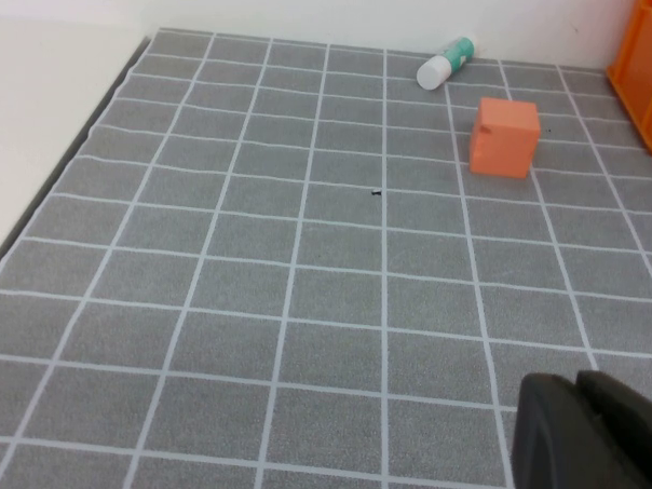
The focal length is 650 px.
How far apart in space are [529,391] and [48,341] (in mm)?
249

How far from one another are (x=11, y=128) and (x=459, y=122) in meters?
0.308

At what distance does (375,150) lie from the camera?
44.2 cm

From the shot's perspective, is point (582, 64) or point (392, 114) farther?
point (582, 64)

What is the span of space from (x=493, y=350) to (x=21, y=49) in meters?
0.438

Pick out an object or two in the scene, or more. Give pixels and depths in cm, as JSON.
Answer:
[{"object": "orange cube", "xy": [505, 135], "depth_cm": 41.0}]

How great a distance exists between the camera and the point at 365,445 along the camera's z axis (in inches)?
10.48

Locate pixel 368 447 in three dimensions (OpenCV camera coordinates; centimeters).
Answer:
(1.7, 8.3, 26.5)

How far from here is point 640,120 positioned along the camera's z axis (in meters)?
0.477

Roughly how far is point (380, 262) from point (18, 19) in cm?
41.7

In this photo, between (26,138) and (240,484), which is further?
(26,138)

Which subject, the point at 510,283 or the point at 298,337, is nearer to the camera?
the point at 298,337

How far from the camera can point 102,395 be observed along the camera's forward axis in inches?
10.89

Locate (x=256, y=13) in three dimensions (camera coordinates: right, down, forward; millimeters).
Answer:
(-59, -197, 560)

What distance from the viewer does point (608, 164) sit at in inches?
17.60

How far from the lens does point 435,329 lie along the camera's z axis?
0.319 metres

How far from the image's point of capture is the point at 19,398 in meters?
0.272

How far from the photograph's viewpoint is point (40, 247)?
346 millimetres
